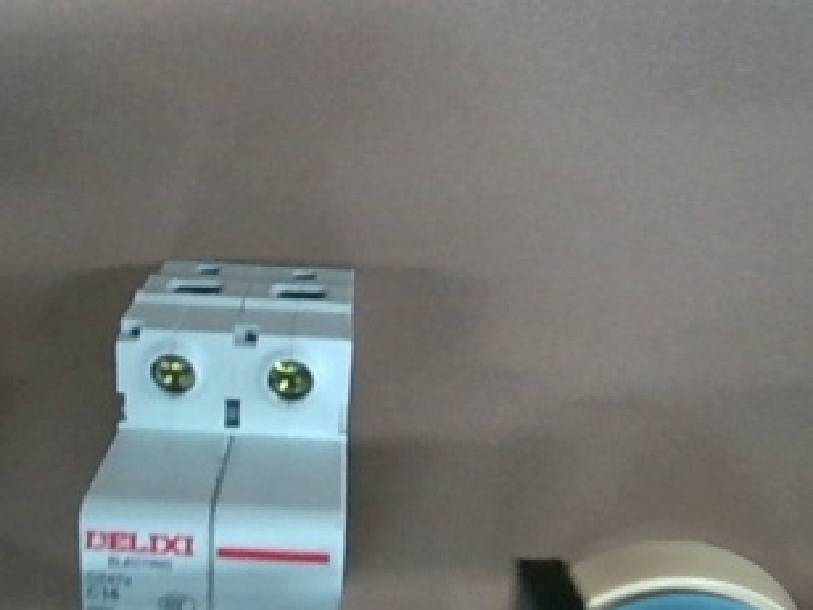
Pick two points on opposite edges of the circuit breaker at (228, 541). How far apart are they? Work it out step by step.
Real size ~ 3.6 cm
Edges: (77, 536), (346, 546)
Size in the image = sqrt((346 - 77)**2 + (546 - 536)**2) = 269 px
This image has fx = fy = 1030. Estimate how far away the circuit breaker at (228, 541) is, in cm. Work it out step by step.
Depth = focal length * real size / size in the image = 1030 * 3.6 / 269 = 13.8 cm
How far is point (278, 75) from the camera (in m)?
0.183
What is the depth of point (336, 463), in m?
0.147
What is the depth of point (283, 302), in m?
0.165
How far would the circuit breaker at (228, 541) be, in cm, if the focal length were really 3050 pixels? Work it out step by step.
Depth = focal length * real size / size in the image = 3050 * 3.6 / 269 = 40.8 cm
